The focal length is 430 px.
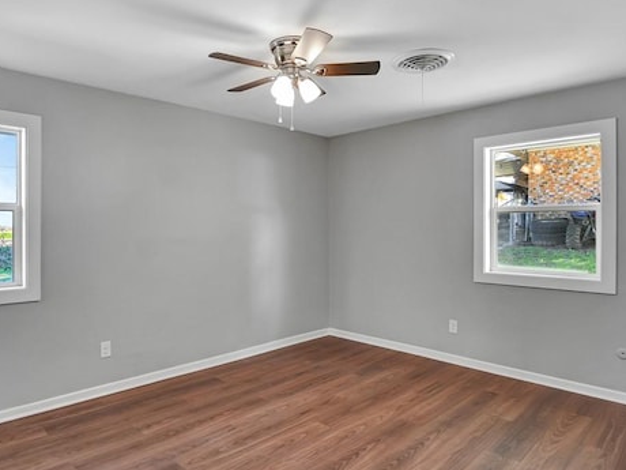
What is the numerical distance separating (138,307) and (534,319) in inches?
134

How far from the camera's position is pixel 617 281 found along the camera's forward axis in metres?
3.51

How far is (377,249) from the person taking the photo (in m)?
5.00

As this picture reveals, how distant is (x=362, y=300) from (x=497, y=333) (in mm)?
1495

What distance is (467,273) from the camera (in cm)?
433

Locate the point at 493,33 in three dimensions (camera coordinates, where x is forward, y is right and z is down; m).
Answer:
(2.59, 1.03, -1.16)

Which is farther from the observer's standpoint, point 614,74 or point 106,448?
point 614,74

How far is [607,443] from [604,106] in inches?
94.3

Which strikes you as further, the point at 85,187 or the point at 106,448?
the point at 85,187

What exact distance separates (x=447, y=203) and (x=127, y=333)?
3232mm

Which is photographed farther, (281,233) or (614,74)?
(281,233)

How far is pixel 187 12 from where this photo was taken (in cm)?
219

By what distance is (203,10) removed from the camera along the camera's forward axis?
217cm

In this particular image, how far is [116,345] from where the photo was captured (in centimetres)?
346

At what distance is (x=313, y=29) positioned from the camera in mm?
2224

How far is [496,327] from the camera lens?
4148 mm

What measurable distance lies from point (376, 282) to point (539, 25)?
122 inches

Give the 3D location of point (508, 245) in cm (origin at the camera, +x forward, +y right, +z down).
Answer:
(420, 179, 10)

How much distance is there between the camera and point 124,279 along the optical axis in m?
3.51

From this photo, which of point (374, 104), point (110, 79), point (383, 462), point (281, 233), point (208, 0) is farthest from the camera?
point (281, 233)

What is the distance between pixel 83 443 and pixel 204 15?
263 centimetres

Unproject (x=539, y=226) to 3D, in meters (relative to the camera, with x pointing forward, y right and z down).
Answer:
(4.00, 1.96, -0.08)

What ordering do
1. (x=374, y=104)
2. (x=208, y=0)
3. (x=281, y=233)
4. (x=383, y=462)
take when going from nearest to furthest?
1. (x=208, y=0)
2. (x=383, y=462)
3. (x=374, y=104)
4. (x=281, y=233)
